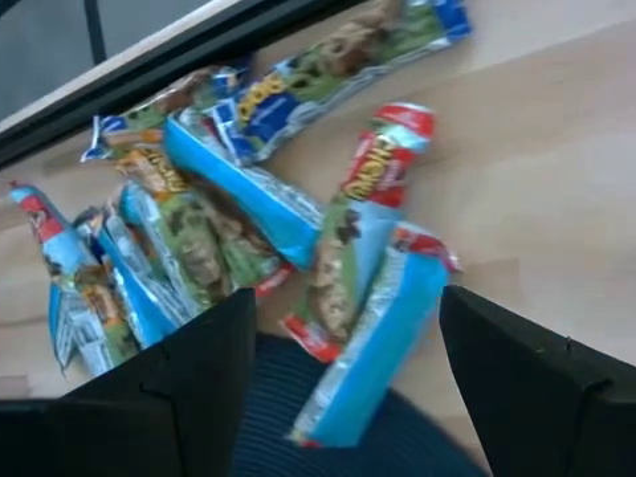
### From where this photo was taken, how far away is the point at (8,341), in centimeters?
39.6

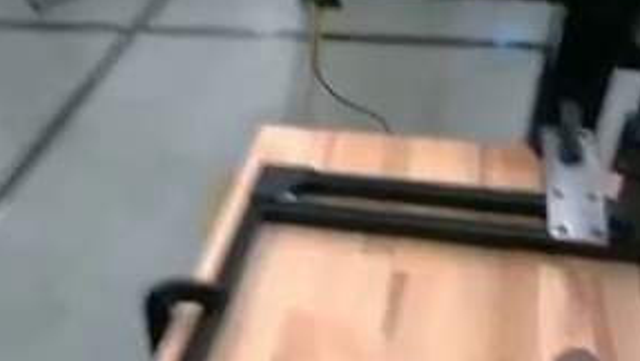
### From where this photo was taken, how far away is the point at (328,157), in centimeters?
83.7

